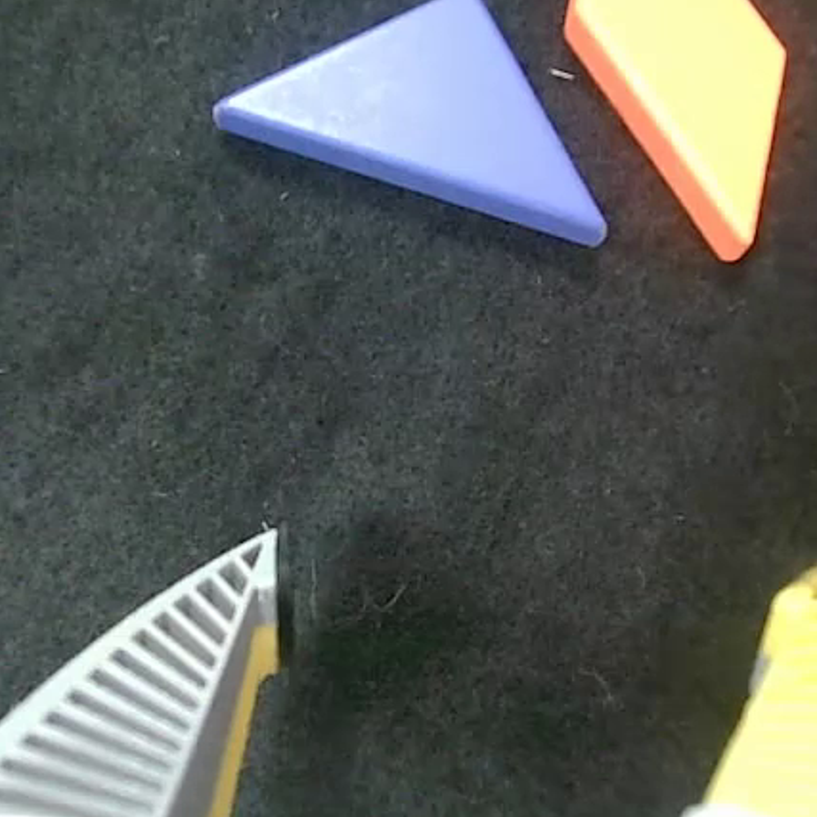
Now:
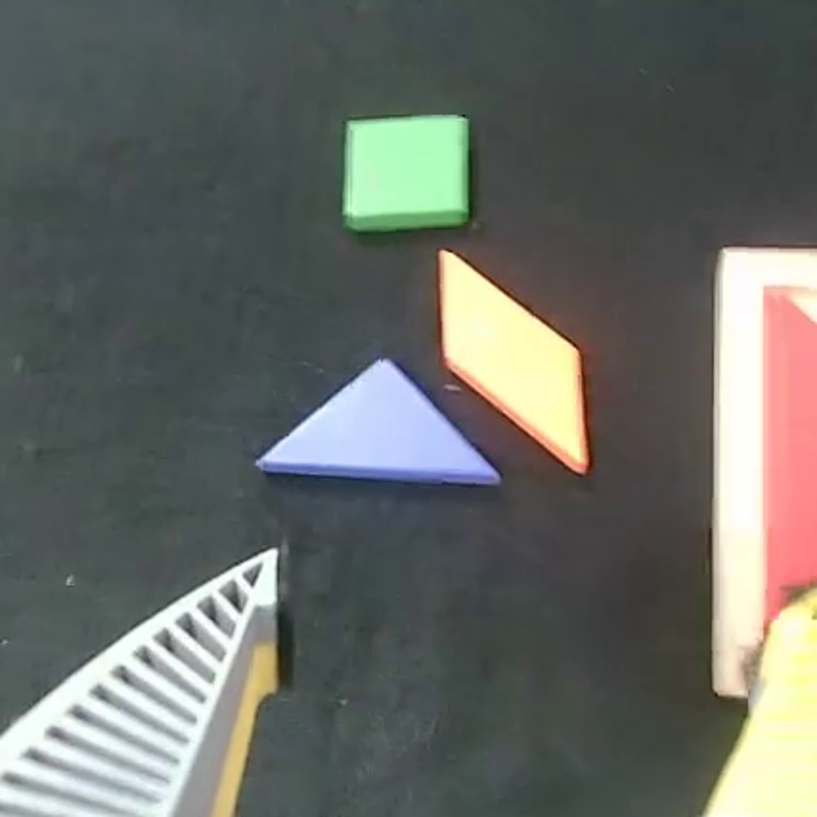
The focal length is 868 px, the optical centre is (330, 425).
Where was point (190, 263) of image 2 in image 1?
out of view
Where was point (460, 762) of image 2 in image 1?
[425, 650]
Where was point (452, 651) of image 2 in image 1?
[455, 485]
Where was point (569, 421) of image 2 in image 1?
[741, 167]
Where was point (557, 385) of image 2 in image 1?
[740, 100]
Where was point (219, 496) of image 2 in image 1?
[135, 155]
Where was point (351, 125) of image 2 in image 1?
out of view
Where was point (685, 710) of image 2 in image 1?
hidden
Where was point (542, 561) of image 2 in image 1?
[630, 382]
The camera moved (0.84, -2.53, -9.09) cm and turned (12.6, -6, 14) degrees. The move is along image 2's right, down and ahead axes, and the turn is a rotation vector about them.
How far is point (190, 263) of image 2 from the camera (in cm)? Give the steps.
Same point in image 1: out of view, so can't triangulate
Depth: about 27.2 cm
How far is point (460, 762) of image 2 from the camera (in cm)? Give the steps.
Same point in image 1: (425, 650)
Lens distortion: small
Corrected for the turn = (425, 650) rotated by (-12.6, 6, -14) degrees = (613, 829)
Shift in x = 613 - 460 = 153 px
Pixels from centre = 613 - 330 = 283 px
Depth = (focal length * move right - pixels from centre * move ahead) / shift = (868 * 0.84 - 283 * (-9.09)) / 153 = (729.12 - (-2572.47)) / 153 = 3301.59 / 153 = 21.6 cm
